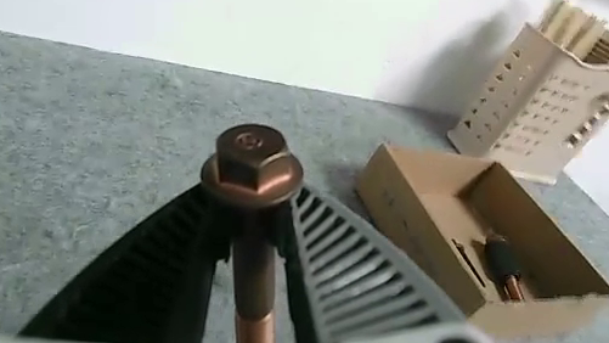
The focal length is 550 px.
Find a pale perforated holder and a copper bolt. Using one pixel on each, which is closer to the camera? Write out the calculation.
Pale perforated holder: at (545, 101), depth ~ 59.2 cm
Copper bolt: at (253, 211), depth ~ 11.4 cm
Comparison: 11.4 < 59.2
Closer: copper bolt
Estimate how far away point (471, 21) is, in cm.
63.4
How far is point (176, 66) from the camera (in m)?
0.522
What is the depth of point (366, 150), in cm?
55.0
